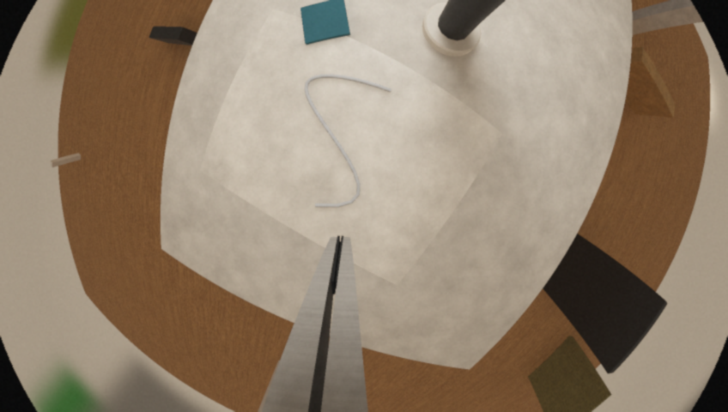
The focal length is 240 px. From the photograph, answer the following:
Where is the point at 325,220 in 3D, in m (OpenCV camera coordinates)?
(-0.063, 0.023, 0.391)

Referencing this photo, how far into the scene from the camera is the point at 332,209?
1.264 ft

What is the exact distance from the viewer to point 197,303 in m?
1.665

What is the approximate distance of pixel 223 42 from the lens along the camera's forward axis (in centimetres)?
30.6

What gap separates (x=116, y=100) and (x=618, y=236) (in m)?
4.520

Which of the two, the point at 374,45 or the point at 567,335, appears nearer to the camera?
the point at 374,45

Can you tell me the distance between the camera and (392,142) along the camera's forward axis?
0.347 metres

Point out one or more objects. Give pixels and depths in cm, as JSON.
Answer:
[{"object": "tile", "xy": [324, 21], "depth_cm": 28.6}]

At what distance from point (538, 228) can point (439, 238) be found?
0.206 m

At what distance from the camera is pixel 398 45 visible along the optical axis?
30.1 centimetres

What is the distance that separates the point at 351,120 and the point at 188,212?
0.383 meters

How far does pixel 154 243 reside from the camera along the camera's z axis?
1513 mm

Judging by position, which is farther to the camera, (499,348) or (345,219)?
(499,348)

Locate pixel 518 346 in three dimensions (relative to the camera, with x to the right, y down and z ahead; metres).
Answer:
(1.397, 1.265, 1.590)

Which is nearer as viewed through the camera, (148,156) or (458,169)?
(458,169)

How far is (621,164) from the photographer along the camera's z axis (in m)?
1.048

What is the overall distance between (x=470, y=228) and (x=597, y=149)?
337 mm

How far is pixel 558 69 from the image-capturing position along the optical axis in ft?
0.917
